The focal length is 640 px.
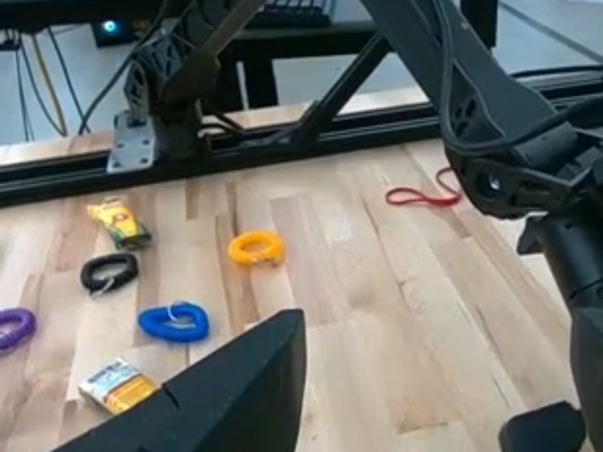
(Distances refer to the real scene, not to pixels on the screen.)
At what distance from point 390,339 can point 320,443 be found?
0.106 m

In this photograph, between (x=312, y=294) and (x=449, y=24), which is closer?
(x=449, y=24)

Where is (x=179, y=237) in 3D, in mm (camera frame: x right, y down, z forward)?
(-117, 11, 641)

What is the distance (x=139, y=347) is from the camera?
512 mm

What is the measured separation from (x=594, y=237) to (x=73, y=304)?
1.405ft

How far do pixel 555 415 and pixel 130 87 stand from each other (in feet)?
1.878

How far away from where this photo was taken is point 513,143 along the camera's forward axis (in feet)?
1.163

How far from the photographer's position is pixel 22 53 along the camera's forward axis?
1.269m

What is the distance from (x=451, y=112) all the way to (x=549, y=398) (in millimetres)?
204

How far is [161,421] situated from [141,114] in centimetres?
79.0

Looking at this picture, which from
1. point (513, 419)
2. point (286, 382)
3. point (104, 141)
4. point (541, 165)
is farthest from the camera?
point (104, 141)

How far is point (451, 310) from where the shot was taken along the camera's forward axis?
50.2 centimetres

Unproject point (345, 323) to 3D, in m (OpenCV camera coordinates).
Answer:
(0.036, 0.078, 0.504)

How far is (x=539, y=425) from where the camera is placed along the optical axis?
31.6 cm

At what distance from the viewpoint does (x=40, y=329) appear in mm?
547

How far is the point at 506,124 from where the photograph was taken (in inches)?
14.45

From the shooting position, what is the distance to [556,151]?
36.5cm

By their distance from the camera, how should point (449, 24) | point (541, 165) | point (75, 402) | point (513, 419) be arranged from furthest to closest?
point (75, 402)
point (449, 24)
point (541, 165)
point (513, 419)

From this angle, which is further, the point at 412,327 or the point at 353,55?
the point at 353,55

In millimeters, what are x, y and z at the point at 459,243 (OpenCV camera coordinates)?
(148, 16, 578)

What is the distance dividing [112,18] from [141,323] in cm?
69.8

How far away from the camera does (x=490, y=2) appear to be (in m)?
0.700

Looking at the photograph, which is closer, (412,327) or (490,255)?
(412,327)
